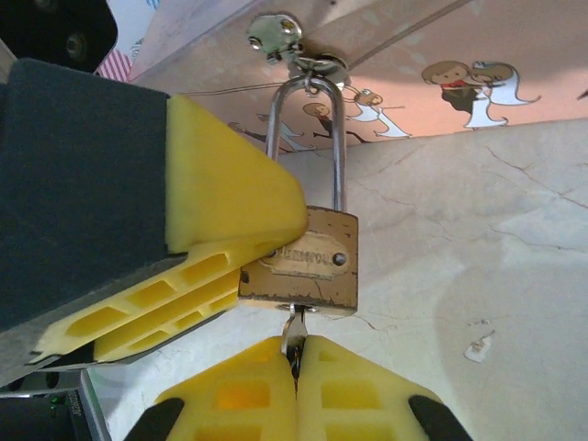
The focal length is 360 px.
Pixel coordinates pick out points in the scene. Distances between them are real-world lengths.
the spot at pixel (x=498, y=39) ↔ the spot at pixel (x=79, y=104) distance - 10.1 cm
the thin silver key seen at (x=294, y=331) ↔ the small brass padlock seen at (x=303, y=262) distance - 1.7 cm
farther one between the spot at pixel (x=79, y=104) and the small brass padlock seen at (x=303, y=262) - The small brass padlock seen at (x=303, y=262)
